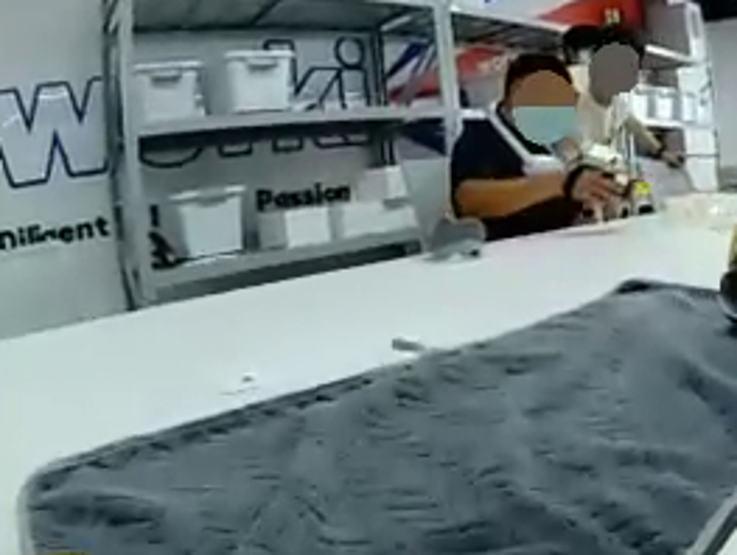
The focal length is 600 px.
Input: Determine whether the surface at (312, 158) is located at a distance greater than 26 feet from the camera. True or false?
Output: False
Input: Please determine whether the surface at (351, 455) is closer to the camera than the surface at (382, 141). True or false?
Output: True
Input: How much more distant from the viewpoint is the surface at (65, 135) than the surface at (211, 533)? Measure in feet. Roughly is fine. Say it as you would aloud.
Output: Eight feet
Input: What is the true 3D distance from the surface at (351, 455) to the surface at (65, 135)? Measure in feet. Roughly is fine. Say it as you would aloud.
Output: Nine feet
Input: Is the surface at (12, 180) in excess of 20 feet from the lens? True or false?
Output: False
